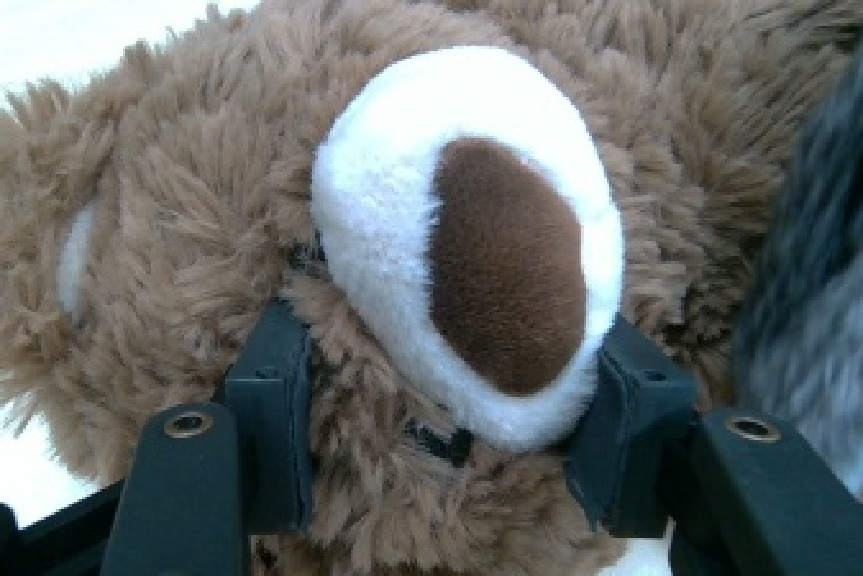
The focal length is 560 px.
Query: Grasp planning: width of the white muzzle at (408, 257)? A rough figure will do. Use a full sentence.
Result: The white muzzle at (408, 257) measures 5 cm across.
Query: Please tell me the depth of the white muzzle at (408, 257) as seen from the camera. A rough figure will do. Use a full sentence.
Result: Seen from the camera, the white muzzle at (408, 257) lies at a depth of 9 cm.
